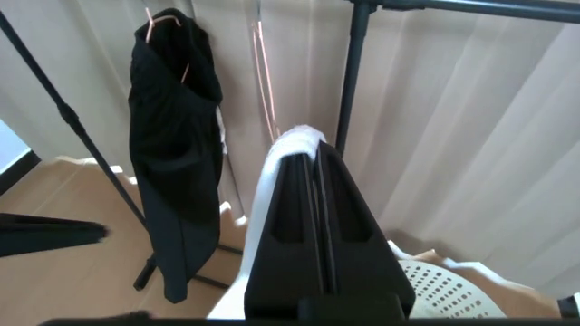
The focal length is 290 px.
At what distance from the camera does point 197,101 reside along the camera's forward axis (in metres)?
0.56

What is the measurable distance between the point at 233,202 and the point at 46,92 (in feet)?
3.06

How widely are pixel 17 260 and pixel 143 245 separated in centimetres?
56.3

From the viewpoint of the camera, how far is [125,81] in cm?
102.7

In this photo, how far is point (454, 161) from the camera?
2.860ft

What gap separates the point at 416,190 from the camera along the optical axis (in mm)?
1023

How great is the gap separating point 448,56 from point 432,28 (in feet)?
0.25

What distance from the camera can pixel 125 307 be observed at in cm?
123.5

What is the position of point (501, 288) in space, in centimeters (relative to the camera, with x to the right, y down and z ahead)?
(92.9, 54.6, 128.1)

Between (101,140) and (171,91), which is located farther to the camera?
(101,140)

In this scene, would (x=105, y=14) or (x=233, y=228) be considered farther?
(x=233, y=228)

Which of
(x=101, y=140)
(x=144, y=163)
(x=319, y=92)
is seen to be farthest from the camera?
(x=101, y=140)

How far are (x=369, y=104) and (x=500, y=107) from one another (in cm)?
31.1

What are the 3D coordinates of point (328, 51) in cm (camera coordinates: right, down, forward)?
(9.5, -28.0, 72.7)

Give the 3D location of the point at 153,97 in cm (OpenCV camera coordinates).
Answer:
(-23.1, -11.3, 49.5)

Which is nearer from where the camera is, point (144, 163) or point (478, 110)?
point (144, 163)

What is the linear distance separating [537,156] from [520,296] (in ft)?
2.81

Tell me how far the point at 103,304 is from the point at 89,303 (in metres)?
0.06

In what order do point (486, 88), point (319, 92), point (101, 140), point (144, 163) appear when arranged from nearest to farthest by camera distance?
1. point (144, 163)
2. point (486, 88)
3. point (319, 92)
4. point (101, 140)

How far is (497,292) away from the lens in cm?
127.1

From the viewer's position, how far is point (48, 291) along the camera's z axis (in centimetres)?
127.2

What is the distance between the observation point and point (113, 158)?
4.973 ft

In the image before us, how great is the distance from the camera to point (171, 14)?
1.836ft
